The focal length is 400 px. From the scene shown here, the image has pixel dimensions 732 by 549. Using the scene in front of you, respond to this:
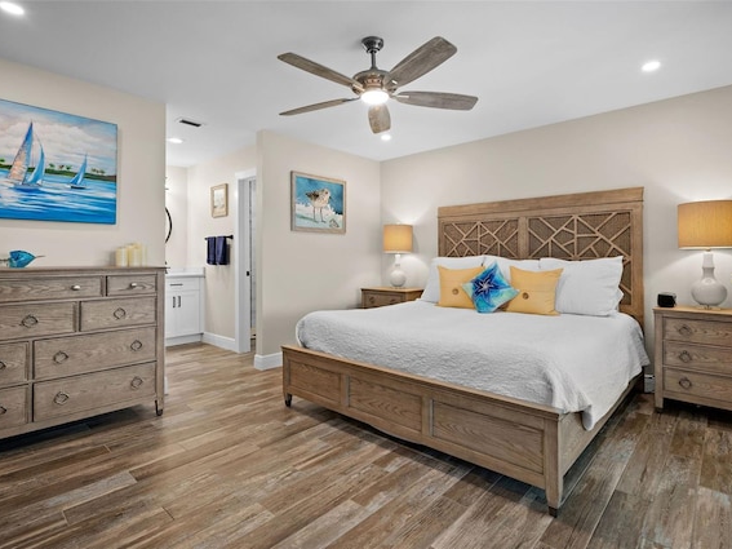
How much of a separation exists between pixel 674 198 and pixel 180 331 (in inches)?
229

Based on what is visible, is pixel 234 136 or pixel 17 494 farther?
pixel 234 136

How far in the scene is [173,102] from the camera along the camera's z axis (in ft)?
11.8

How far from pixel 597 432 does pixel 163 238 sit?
3674 millimetres

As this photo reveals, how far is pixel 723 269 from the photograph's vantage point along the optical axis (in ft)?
10.3

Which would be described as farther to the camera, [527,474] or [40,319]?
[40,319]

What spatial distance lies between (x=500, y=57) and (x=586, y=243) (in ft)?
6.70

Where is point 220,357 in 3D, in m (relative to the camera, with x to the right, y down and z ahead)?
(-1.77, 1.01, 4.90)

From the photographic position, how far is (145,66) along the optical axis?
293cm

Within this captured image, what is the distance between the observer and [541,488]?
195 cm

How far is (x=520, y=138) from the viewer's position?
425 cm

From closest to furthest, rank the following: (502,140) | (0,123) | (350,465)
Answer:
(350,465)
(0,123)
(502,140)

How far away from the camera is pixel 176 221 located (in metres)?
5.94

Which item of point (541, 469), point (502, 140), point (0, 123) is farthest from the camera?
point (502, 140)

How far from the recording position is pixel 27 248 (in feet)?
9.69

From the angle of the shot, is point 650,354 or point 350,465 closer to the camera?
point 350,465

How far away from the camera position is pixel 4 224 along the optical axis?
2864 millimetres

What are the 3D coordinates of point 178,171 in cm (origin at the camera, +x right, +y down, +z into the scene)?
(-276, -153, 596)

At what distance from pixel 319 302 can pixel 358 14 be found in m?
3.26

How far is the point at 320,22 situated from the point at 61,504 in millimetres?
2896

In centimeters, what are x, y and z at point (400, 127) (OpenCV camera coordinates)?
(38, -156, 419)

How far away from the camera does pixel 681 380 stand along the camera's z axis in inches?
114

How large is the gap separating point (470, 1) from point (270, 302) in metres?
3.30
